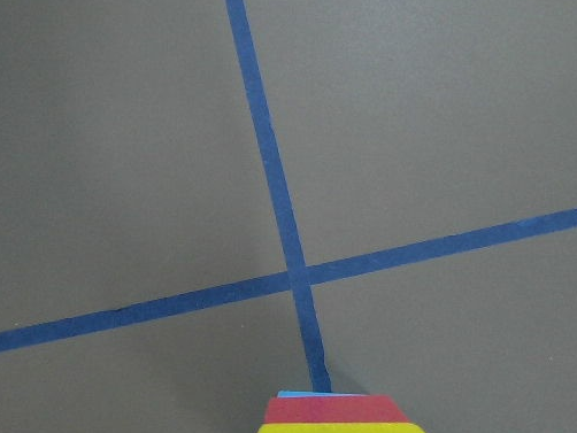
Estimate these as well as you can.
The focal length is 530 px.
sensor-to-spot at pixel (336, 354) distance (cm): 28
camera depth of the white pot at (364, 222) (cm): not in frame
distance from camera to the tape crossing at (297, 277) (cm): 28
